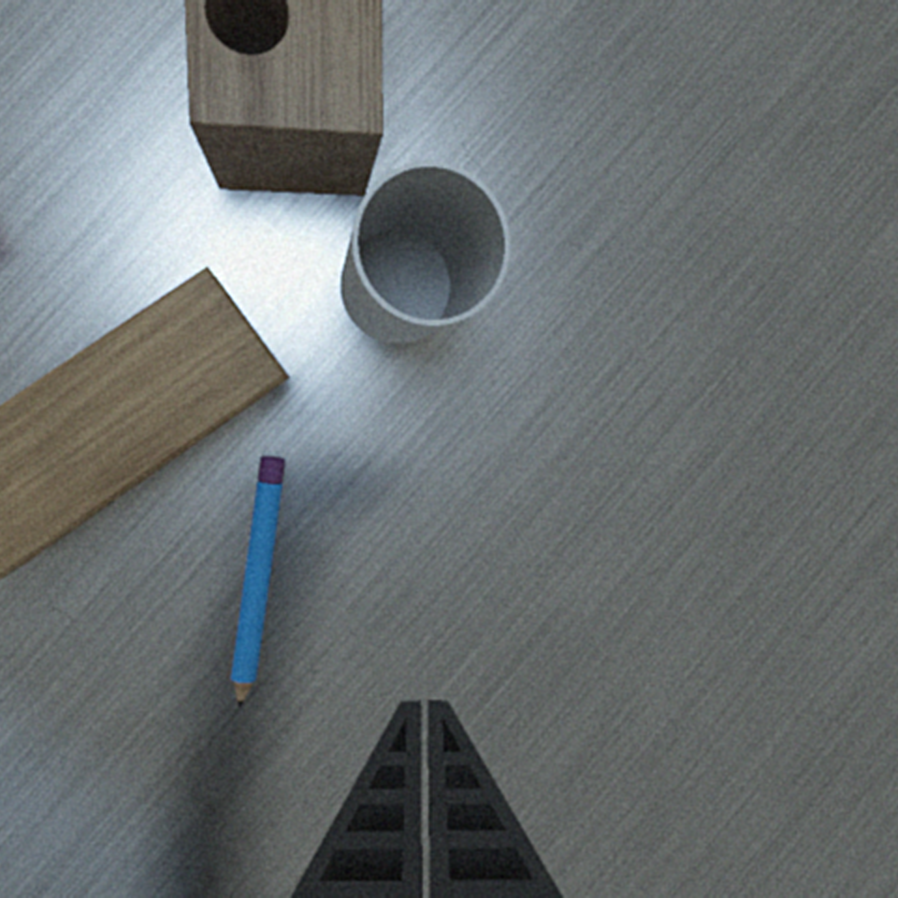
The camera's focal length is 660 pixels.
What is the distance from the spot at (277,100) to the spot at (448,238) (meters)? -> ~0.08m.
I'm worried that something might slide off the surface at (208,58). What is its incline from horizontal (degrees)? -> ~0 deg.
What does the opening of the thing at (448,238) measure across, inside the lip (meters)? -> ~0.05m.
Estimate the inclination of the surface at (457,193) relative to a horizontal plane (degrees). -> ~90 deg.
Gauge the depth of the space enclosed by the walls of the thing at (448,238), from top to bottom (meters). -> ~0.08m.
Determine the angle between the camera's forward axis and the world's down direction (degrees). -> ~13 deg.
